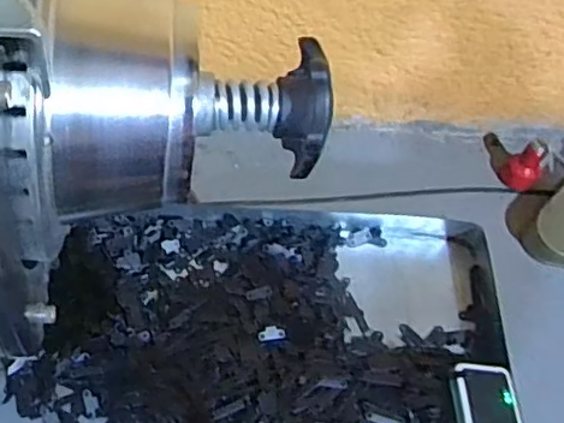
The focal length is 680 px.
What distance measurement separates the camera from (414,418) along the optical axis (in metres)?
0.731

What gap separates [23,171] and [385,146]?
5.768 feet

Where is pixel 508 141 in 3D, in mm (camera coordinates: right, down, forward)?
(576, -188, 1962)

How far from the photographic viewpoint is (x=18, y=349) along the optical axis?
334mm

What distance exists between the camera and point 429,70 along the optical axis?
5.905ft

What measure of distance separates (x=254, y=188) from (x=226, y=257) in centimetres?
106.1

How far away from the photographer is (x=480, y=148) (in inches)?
78.26

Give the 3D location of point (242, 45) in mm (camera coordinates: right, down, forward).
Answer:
(-103, -410, 1674)

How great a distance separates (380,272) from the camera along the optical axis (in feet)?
2.702

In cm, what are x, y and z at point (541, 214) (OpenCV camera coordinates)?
(60.3, 0.5, 180.6)

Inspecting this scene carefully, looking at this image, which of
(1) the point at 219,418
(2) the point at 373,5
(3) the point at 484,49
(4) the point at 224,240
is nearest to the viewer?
(1) the point at 219,418

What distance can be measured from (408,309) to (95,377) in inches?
13.99

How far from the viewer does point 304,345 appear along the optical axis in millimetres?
741

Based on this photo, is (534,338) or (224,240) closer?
(224,240)

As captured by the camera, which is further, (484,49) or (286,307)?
(484,49)

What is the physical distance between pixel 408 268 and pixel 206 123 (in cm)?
55.4

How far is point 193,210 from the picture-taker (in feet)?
2.627

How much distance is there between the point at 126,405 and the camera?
678 mm

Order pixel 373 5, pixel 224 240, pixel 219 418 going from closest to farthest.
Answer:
pixel 219 418
pixel 224 240
pixel 373 5

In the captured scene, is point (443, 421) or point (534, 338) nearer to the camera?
point (443, 421)

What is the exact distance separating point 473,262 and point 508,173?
116.6cm

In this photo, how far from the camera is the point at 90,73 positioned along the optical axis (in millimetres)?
264

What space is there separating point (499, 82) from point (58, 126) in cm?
173.3
